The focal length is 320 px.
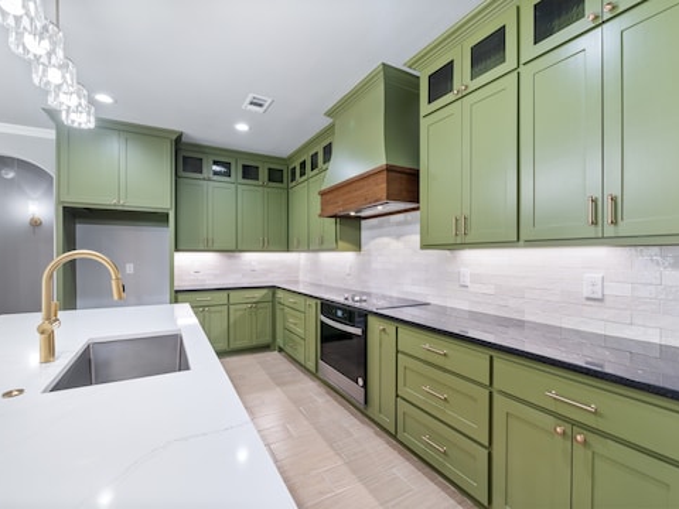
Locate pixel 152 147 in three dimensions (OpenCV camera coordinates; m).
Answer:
(-2.09, -1.19, 3.48)

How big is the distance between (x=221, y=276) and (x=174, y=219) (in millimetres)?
1099

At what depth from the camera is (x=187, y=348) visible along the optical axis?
1.27 meters

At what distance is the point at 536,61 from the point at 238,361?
3872 millimetres

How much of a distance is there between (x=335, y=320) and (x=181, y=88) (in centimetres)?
234

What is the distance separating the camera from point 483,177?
1843 mm

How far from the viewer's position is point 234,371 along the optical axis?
351 centimetres

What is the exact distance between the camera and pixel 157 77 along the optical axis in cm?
244

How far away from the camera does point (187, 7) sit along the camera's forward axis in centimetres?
176

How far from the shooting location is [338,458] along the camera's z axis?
2.05 m

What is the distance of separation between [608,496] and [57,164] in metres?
4.59

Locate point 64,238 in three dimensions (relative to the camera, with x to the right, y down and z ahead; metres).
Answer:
(-2.89, -0.17, 3.26)

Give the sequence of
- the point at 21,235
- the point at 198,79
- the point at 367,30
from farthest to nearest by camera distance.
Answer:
the point at 21,235
the point at 198,79
the point at 367,30

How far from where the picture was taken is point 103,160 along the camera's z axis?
10.8 ft

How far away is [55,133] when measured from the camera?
3.21m

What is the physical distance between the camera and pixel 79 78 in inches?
96.0

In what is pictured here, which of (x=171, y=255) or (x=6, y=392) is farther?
(x=171, y=255)

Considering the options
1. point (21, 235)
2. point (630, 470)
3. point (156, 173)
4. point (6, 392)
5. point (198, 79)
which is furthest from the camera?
point (21, 235)

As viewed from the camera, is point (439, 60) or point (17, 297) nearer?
point (439, 60)

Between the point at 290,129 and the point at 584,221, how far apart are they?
2.92 metres

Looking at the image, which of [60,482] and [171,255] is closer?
[60,482]

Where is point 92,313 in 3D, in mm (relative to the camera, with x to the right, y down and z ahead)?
(-1541, 366, 1941)

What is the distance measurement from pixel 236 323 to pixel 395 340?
256cm
